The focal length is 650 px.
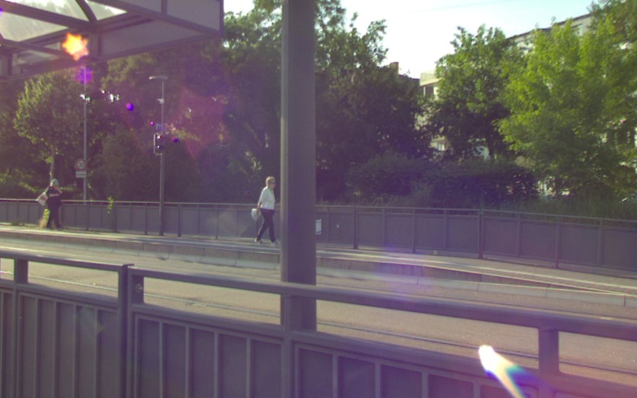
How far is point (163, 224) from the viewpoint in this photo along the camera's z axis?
734 inches

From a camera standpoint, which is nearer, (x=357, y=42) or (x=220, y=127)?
(x=220, y=127)

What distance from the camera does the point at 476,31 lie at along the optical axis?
34065mm

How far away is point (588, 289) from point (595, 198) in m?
14.4

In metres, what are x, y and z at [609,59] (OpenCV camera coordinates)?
(11.42, -5.45, 27.89)

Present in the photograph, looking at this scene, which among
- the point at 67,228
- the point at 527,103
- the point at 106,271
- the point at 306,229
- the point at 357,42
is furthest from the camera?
the point at 357,42

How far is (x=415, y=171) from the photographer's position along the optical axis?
92.0ft

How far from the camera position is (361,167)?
2916 cm

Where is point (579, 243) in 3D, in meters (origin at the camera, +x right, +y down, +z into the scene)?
(4.68, 0.76, 12.85)

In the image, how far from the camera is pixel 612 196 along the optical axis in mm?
23449

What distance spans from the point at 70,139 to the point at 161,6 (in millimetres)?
18397

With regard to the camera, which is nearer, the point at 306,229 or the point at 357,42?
the point at 306,229

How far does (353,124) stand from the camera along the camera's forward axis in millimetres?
32024

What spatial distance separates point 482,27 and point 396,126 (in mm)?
6740

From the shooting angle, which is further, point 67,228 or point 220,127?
point 220,127

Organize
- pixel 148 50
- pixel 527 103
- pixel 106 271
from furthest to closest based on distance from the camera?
pixel 527 103
pixel 106 271
pixel 148 50

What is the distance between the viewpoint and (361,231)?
1524 centimetres

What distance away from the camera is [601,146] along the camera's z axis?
23.5 meters

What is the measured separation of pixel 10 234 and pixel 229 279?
32.9 ft

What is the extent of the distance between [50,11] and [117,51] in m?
0.58

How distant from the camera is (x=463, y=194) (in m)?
24.7

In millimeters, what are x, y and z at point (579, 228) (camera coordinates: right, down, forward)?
(4682, 506, 12876)

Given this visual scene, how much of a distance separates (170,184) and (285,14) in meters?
33.1
